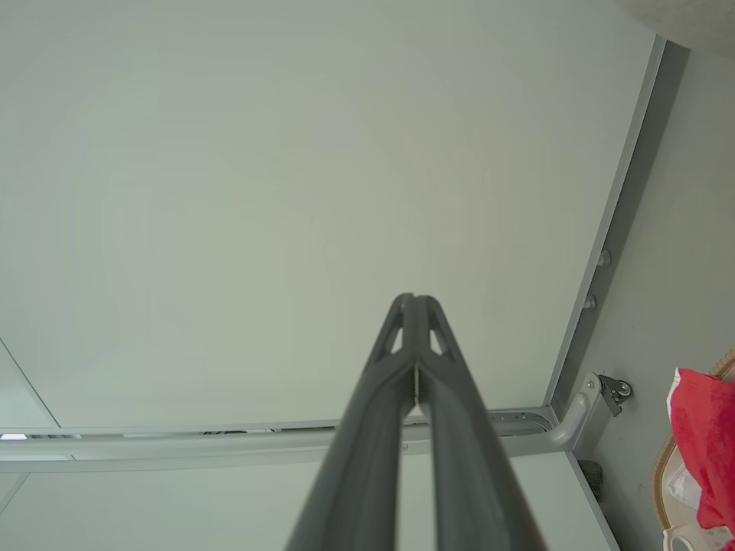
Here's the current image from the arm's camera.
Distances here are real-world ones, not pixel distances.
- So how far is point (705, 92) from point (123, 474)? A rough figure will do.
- 123 centimetres
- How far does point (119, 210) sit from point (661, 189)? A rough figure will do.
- 92 centimetres
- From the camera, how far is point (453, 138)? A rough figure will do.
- 59 centimetres
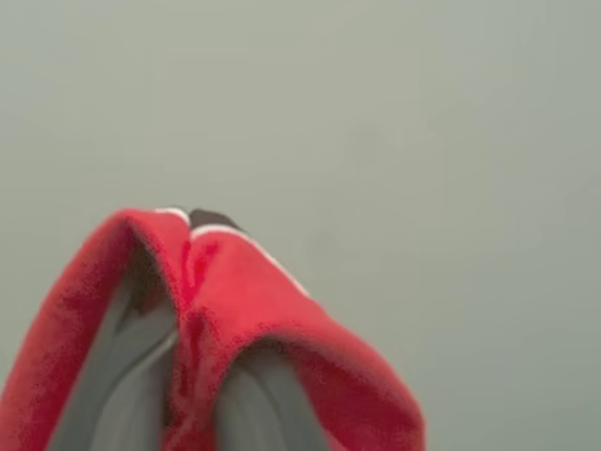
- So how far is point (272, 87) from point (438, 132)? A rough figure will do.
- 14 centimetres
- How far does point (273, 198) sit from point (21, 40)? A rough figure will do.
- 29 centimetres
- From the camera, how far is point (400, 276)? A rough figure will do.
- 63 centimetres
